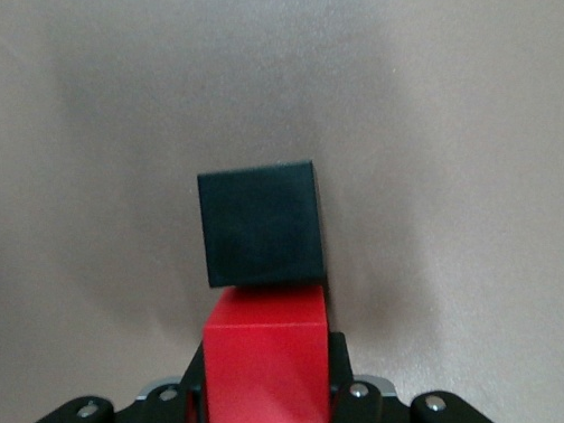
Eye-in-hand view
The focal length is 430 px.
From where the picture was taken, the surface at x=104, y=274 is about 17.0 cm away.
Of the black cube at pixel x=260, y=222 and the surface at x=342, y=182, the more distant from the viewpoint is the surface at x=342, y=182.
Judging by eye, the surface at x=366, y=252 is 15.8 cm from the camera.
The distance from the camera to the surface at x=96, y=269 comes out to 17.0 cm.
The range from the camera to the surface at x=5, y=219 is 17.5 cm.
